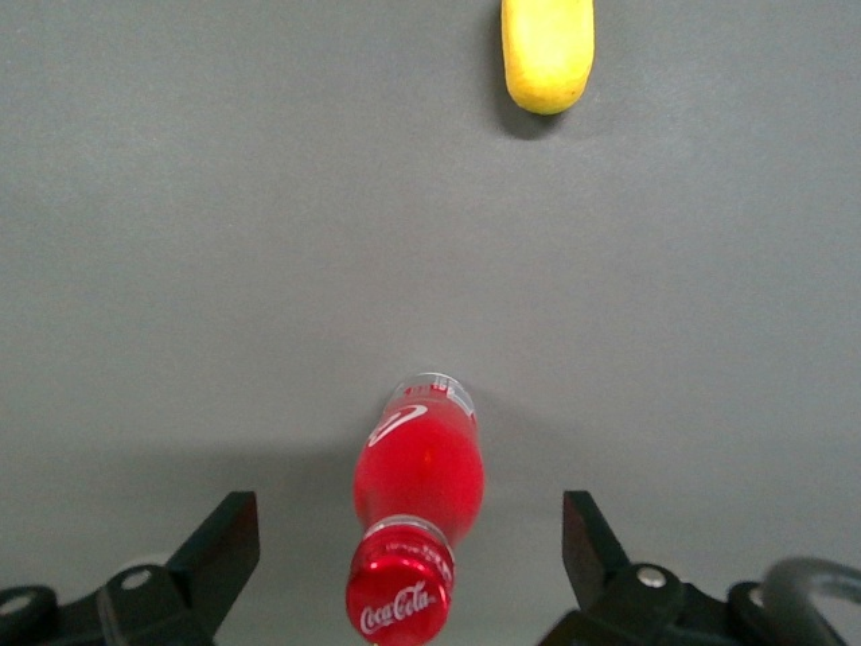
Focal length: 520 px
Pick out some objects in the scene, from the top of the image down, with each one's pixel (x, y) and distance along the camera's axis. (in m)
1. yellow mango: [548, 45]; 0.254 m
2. red Coca-Cola bottle: [419, 483]; 0.171 m

